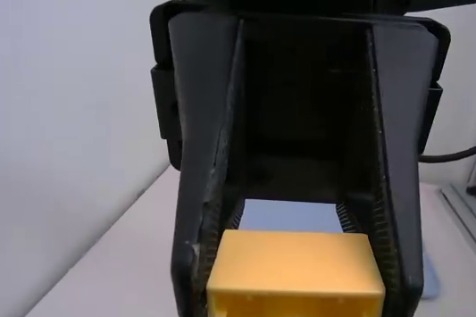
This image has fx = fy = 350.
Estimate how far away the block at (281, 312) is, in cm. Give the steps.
Real size: about 3.2 cm
Edge pixels: (208, 312), (380, 312)
Size in pixels = 380 - 208 = 172 px
Depth = focal length * real size / size in pixels = 350 * 3.2 / 172 = 6.5 cm
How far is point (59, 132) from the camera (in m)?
0.460
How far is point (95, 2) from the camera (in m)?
0.490
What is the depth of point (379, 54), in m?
0.094
